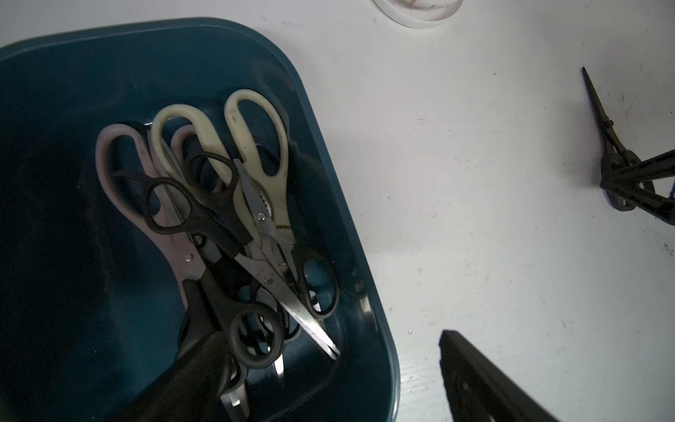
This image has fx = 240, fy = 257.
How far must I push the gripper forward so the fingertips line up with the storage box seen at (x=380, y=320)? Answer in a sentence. Along the tool axis, the storage box seen at (x=380, y=320) sits beyond the tool tip by 26 millimeters.
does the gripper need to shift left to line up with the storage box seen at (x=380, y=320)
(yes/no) no
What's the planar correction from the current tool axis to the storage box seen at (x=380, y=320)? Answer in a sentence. To center the storage box seen at (x=380, y=320) on the tool axis, the gripper moves 25 millimeters to the right and 22 millimeters down.
